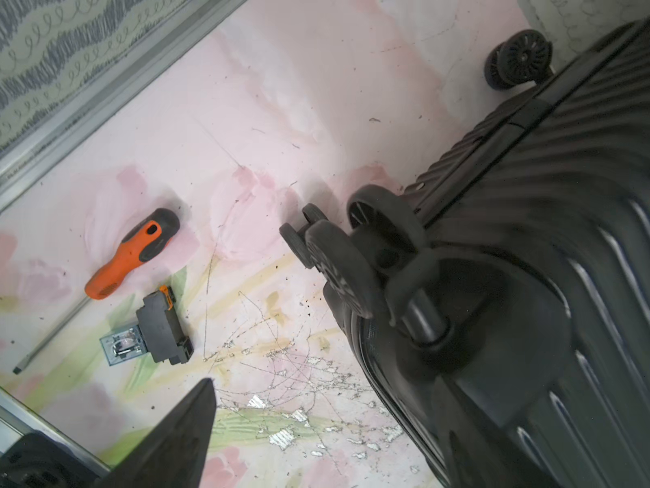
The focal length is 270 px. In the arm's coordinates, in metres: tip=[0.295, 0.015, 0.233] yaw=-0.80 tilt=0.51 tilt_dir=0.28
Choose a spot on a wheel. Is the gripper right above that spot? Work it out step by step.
Wheel: pixel (347, 271)
Spot straight below the gripper: (275, 282)
Error right in the image ≈ 0.016 m
Error up in the image ≈ 0.037 m
Image right, in the arm's axes = (cos(yaw), sin(yaw)) = (cos(-0.80), sin(-0.80)) = (0.697, -0.717)
Image up, in the arm's axes = (-sin(yaw), cos(yaw)) = (0.717, 0.697)
Move = error right × image right + error up × image up = 0.016 × (0.697, -0.717) + 0.037 × (0.717, 0.697) = (0.038, 0.014) m
Target = tip + move = (0.295, 0.015) + (0.038, 0.014) = (0.333, 0.029) m
Distance to move = √(0.038² + 0.014²) = 0.040 m
Lined up (within 0.02 m)? 0.040 ≥ 0.02, so no
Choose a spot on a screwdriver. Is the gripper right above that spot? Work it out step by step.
Screwdriver: pixel (147, 239)
Spot straight below the gripper: (275, 282)
Error right in the image ≈ -0.117 m
Error up in the image ≈ 0.047 m
Image right, in the arm's axes = (cos(yaw), sin(yaw)) = (cos(-0.80), sin(-0.80)) = (0.697, -0.717)
Image up, in the arm's axes = (-sin(yaw), cos(yaw)) = (0.717, 0.697)
Move = error right × image right + error up × image up = -0.117 × (0.697, -0.717) + 0.047 × (0.717, 0.697) = (-0.048, 0.117) m
Target = tip + move = (0.295, 0.015) + (-0.048, 0.117) = (0.247, 0.132) m
Distance to move = √((-0.048)² + 0.117²) = 0.126 m
Lined up (within 0.02 m)? 0.126 ≥ 0.02, so no
